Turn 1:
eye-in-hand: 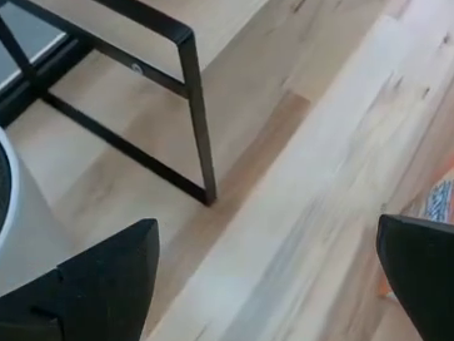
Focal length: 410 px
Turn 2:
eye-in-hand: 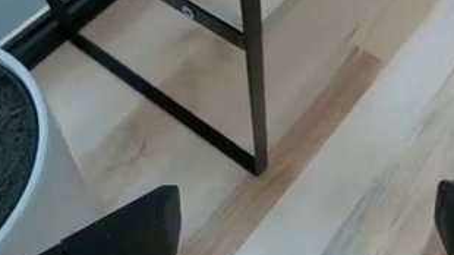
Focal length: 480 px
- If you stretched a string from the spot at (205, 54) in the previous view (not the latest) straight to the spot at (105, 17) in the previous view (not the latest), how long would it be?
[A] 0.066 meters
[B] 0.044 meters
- [A]
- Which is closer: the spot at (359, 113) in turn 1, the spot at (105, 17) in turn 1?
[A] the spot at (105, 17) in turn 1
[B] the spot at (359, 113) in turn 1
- [A]
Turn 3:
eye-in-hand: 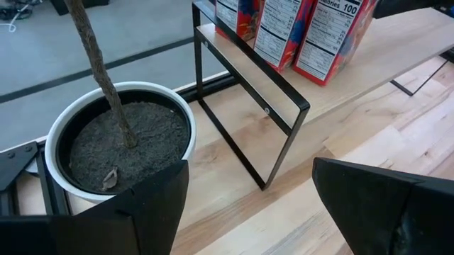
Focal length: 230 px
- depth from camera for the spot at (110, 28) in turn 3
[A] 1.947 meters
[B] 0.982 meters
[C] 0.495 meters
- [A]
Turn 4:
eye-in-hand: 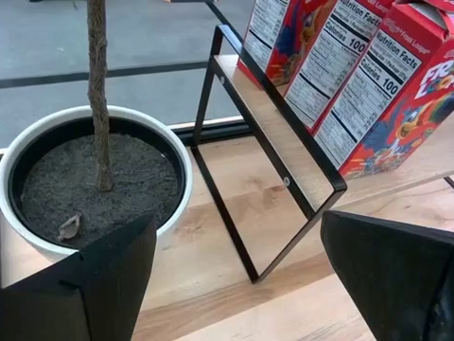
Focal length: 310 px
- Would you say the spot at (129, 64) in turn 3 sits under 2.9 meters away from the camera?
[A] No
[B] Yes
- [B]
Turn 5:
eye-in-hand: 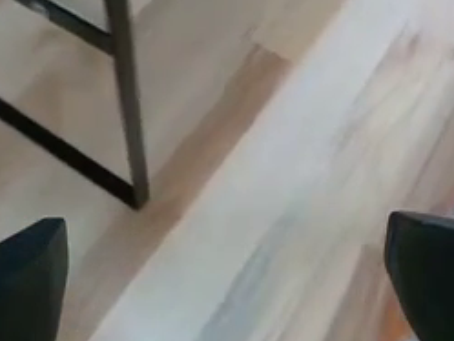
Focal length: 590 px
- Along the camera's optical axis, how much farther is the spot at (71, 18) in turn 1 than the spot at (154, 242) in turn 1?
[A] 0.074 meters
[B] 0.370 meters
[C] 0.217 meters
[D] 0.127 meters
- [D]
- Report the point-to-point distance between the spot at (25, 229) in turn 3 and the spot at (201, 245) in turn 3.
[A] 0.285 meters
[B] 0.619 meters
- [A]
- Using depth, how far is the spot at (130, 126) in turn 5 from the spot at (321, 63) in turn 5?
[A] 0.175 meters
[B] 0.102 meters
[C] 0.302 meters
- [A]
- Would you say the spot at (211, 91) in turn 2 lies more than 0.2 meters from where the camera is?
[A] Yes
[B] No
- [A]
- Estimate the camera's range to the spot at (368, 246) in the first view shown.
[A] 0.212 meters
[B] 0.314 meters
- [B]
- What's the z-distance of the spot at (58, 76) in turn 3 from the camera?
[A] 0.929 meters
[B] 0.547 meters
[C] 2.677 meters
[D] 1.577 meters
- [D]
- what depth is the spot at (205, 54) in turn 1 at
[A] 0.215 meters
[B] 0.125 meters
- [A]
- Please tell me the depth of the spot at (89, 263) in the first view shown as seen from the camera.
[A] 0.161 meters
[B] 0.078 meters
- [B]
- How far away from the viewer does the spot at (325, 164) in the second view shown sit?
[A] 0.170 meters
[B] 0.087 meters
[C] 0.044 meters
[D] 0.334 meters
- [D]
